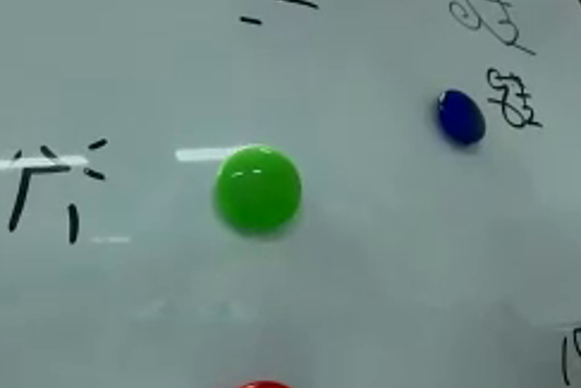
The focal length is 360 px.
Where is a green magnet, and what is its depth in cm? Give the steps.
Position in the image: (259, 188)
Opposite edges: (258, 147), (258, 233)
Apparent size = 233 - 147 = 86 px
True size ≈ 2.9 cm
Distance = focal length * true size / apparent size = 360 * 2.9 / 86 = 12.1 cm
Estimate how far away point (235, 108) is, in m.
0.135
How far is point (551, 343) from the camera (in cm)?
14.7
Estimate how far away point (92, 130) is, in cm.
11.8
